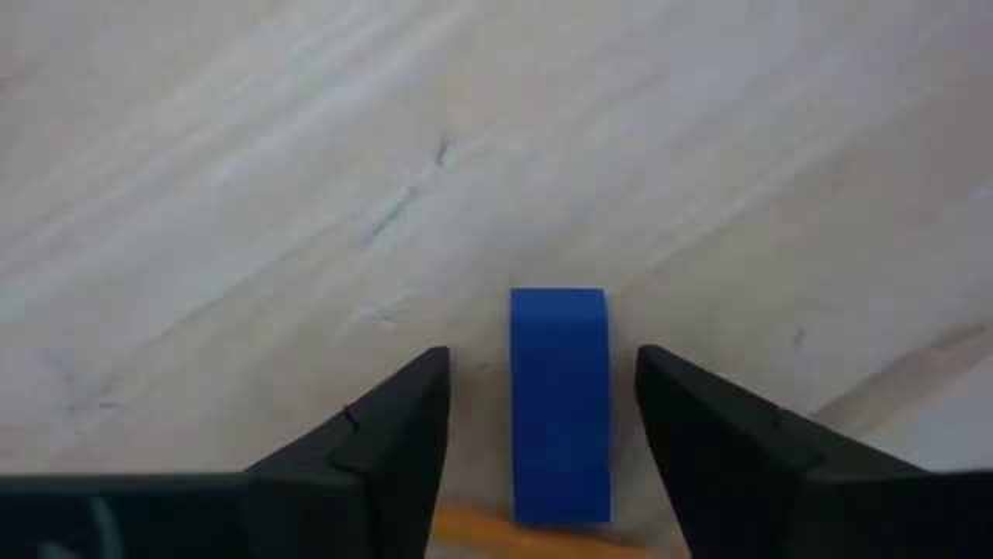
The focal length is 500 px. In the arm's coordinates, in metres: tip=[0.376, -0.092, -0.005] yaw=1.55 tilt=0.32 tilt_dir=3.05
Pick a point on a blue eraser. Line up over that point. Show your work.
Blue eraser: at (560, 350)
Spot straight below the gripper: (546, 371)
Error right in the picture ≈ 0.002 m
Error up in the picture ≈ 0.005 m
Picture right, in the arm's axes = (cos(yaw), sin(yaw)) = (cos(1.55), sin(1.55)) = (0.021, 1.000)
Picture up, in the arm's axes = (-sin(yaw), cos(yaw)) = (-1.000, 0.021)
Move = error right * picture right + error up * picture up = 0.002 * (0.021, 1.000) + 0.005 * (-1.000, 0.021) = (-0.005, 0.002) m
Goal = tip + move = (0.376, -0.092) + (-0.005, 0.002) = (0.371, -0.090) m
Length of the move = sqrt((-0.005)^2 + 0.002^2) = 0.005 m
Lined up to begin with (within 0.02 m)? 0.005 < 0.02, so yes
